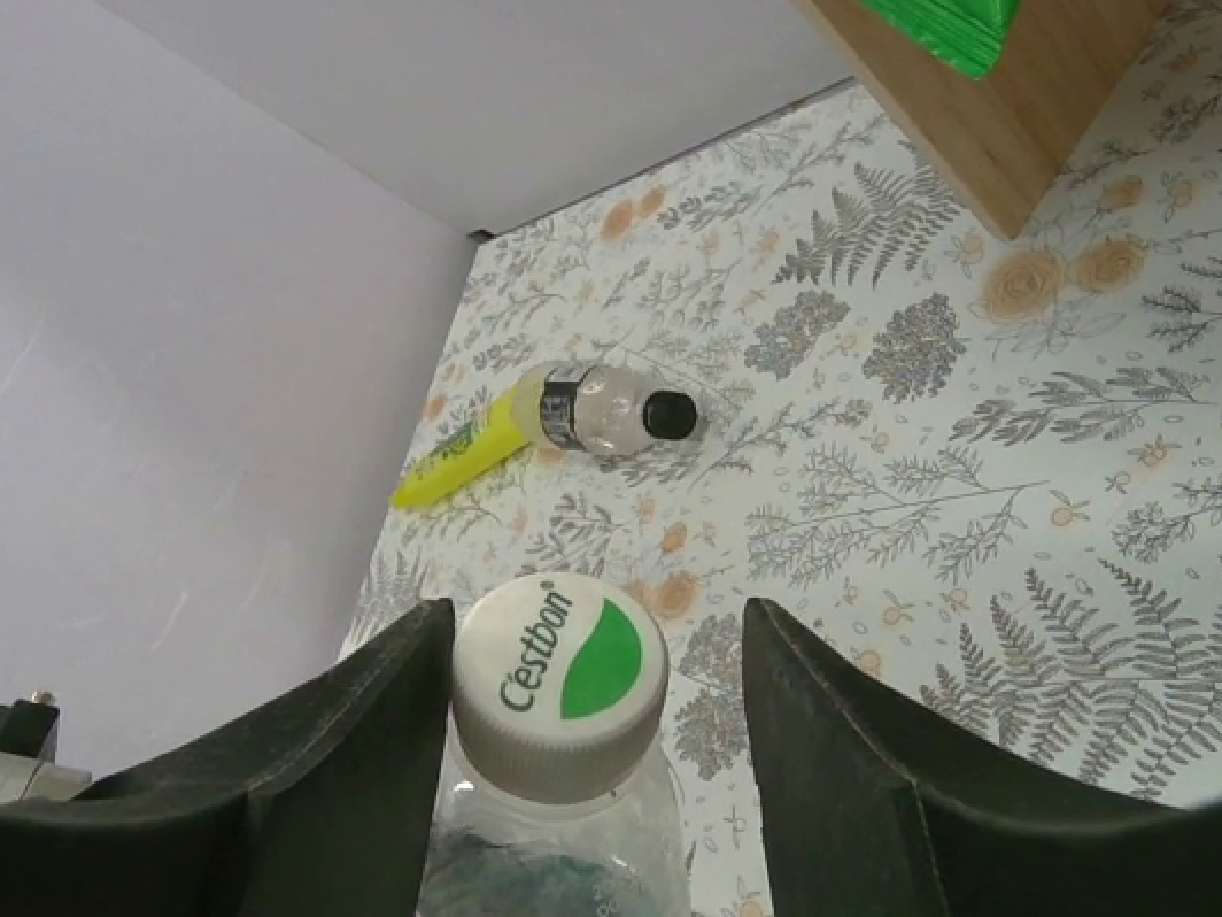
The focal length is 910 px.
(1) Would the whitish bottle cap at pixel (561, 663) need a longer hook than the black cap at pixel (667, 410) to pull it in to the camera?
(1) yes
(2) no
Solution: (2)
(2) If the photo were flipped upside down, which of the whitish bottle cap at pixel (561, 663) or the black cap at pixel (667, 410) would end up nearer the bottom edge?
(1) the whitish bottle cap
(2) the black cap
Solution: (2)
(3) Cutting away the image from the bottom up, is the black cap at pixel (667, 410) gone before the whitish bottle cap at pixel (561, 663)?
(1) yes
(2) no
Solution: (2)
